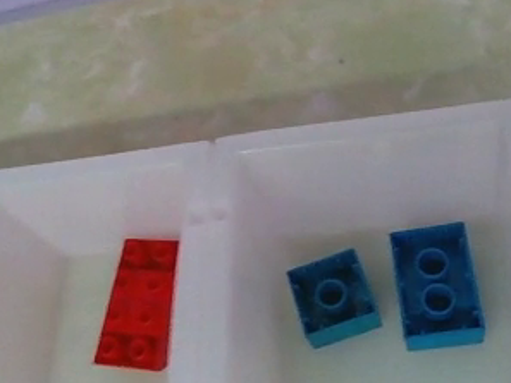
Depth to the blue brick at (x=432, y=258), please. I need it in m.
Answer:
0.285 m.
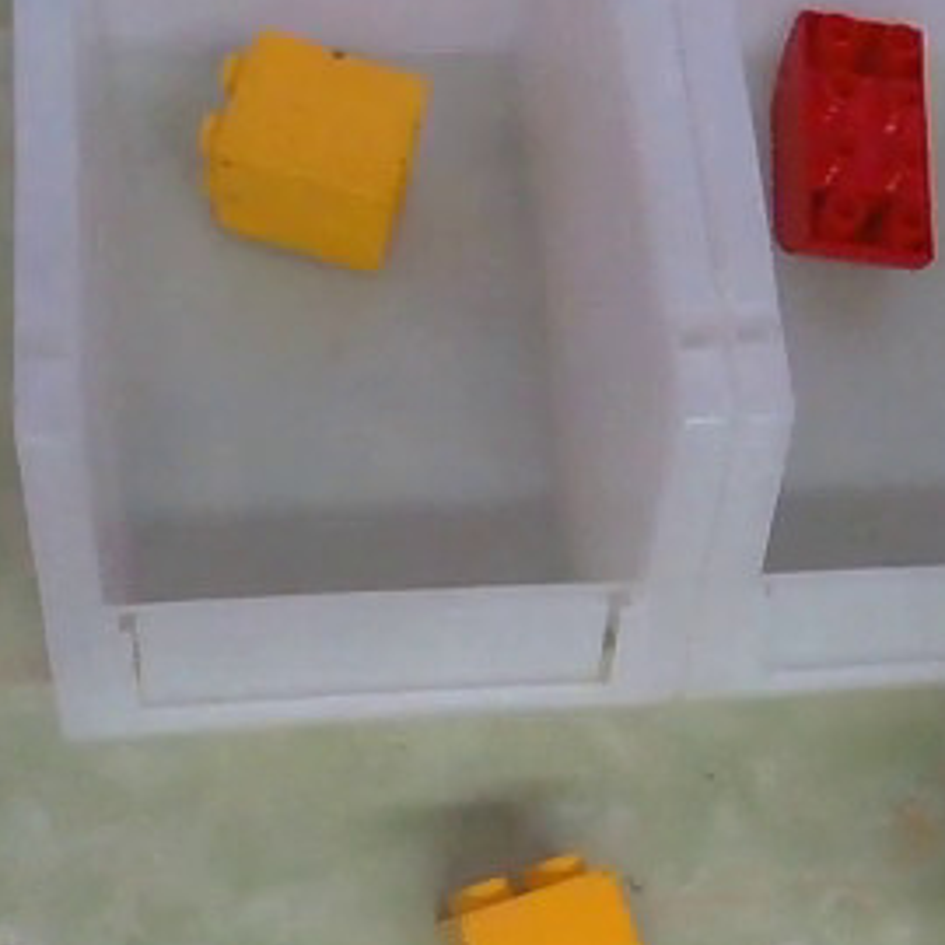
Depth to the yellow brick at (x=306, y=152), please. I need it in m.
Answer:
0.289 m.
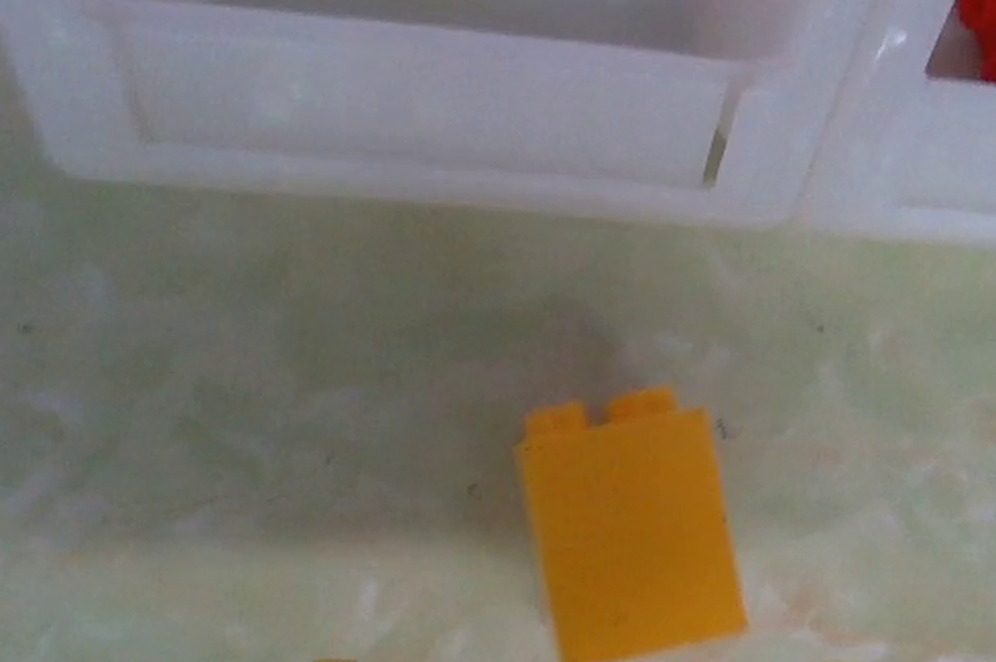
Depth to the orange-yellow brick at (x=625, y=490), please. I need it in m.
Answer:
0.130 m.
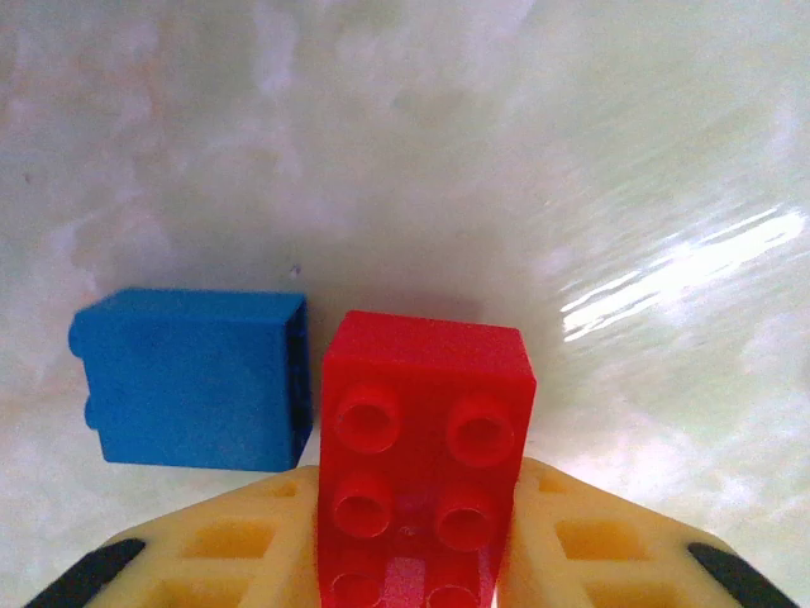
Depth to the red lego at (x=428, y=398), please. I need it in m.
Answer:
0.075 m.
